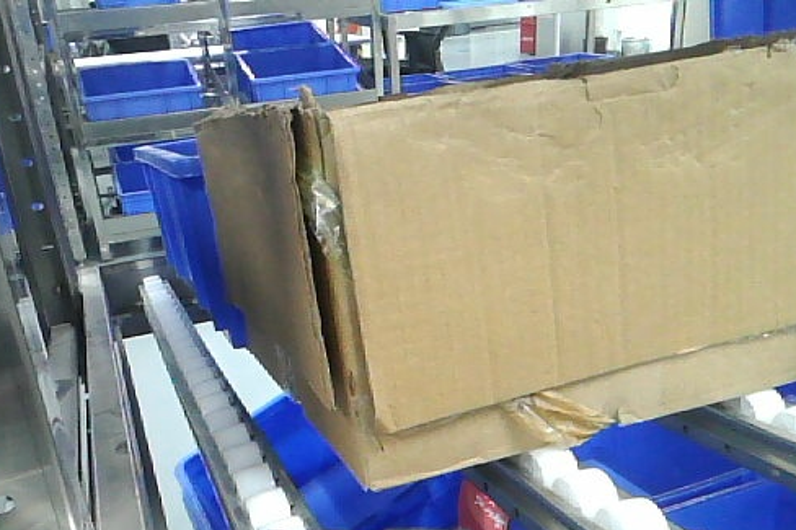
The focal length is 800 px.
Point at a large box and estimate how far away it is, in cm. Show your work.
Position in the image: (583, 229)
Edges: (524, 77), (570, 443)
Apparent size = √((570 - 524)² + (443 - 77)²) = 369 px
Physical size ≈ 18.9 cm
Depth = focal length · physical size / apparent size = 800 · 18.9 / 369 = 41.0 cm
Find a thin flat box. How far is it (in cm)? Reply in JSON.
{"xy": [601, 423], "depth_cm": 43.8}
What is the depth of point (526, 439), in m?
0.43
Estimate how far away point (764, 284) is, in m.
0.45
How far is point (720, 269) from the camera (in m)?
0.44
